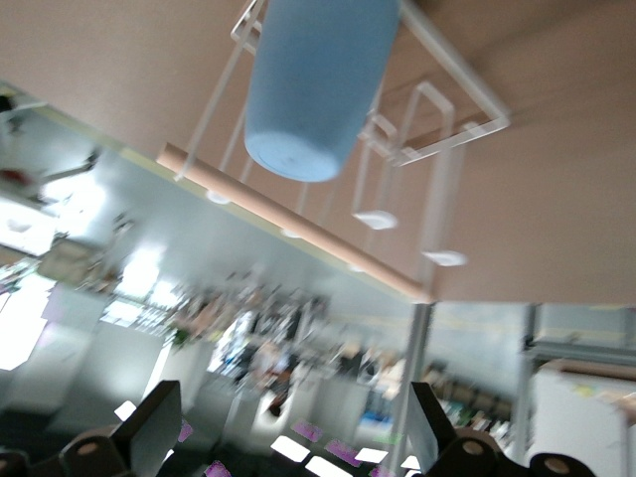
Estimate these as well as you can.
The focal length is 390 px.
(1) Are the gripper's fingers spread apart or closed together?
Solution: Spread apart.
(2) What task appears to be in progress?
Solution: Possibly placing a cup on, or taking it from, a rack.
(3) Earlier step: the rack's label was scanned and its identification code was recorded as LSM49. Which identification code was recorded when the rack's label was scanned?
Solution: The recorded identification code was LSM49.
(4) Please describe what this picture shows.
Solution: A tilted wrist or gripper camera view shows a light-blue cup and a white wire rack with a wooden bar on a tan surface, with dark gripper fingers at the bottom edge and a blurred, cluttered room in the background.
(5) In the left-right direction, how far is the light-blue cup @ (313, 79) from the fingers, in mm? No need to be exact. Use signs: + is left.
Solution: -6
